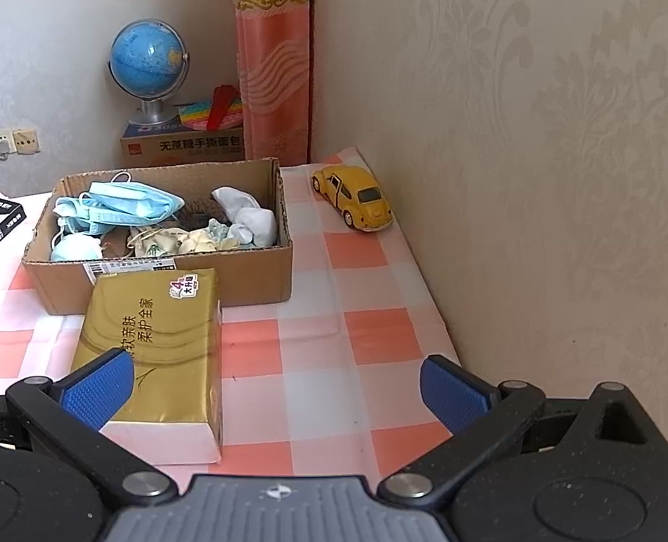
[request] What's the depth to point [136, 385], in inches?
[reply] The depth is 9.4in.
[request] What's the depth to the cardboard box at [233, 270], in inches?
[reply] The depth is 13.4in.
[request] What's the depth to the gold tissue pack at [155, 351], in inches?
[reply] The depth is 10.2in.
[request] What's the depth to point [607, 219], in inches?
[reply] The depth is 7.4in.
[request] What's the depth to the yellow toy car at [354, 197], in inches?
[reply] The depth is 17.9in.
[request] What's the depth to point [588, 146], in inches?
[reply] The depth is 7.6in.
